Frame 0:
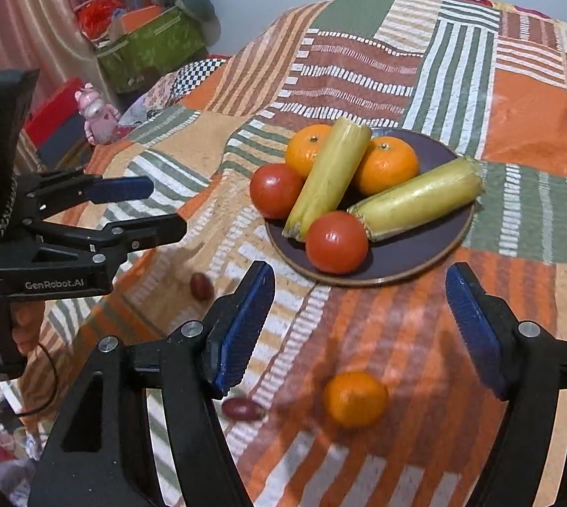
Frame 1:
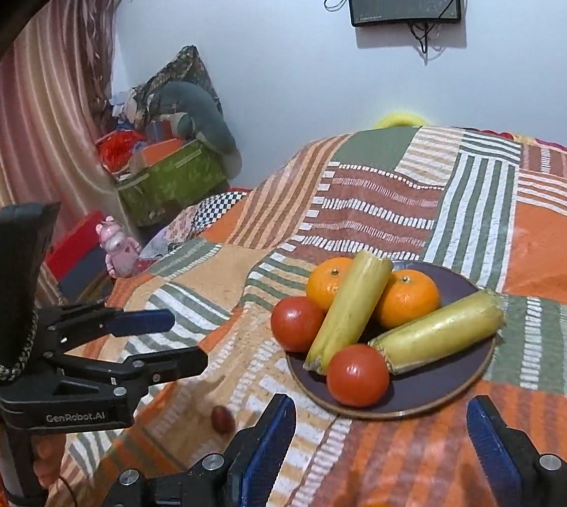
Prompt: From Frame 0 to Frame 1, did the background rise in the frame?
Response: no

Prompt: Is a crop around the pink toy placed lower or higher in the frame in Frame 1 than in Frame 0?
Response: lower

